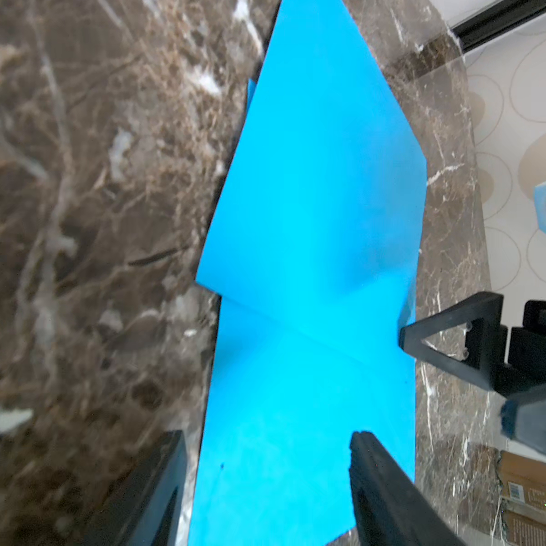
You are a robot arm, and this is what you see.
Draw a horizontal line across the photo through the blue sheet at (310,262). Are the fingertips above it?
No.
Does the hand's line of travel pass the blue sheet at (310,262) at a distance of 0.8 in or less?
No.
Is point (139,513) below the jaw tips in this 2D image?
Yes.
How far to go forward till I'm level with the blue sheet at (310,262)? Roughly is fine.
8 cm.
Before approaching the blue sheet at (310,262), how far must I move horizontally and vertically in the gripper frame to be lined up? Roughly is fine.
Right: 2 cm; up: 2 cm.
